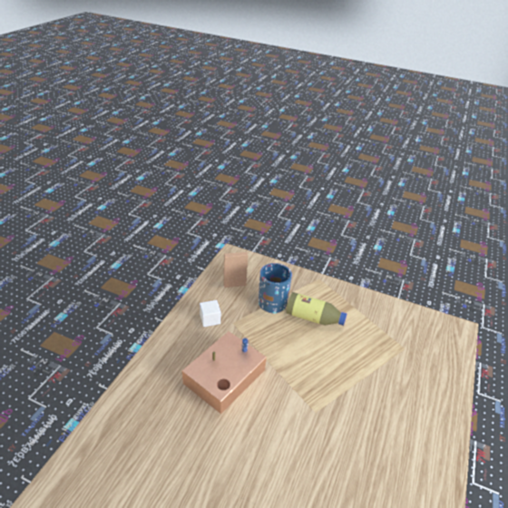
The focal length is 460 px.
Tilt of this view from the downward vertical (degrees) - 51°
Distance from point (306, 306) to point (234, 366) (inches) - 9.1 inches
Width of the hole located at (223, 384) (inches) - 1.0 inches
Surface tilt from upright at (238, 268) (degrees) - 0°
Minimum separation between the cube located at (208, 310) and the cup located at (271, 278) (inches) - 4.0 inches
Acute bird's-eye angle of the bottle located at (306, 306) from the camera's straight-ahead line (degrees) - 72°
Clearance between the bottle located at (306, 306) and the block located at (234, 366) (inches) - 5.8 inches
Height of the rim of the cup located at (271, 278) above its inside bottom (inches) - 3.5 inches
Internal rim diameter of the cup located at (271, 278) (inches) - 2.6 inches
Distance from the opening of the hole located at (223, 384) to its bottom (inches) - 1.0 inches
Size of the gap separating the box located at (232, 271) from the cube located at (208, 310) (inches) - 3.3 inches
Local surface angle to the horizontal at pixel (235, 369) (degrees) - 0°
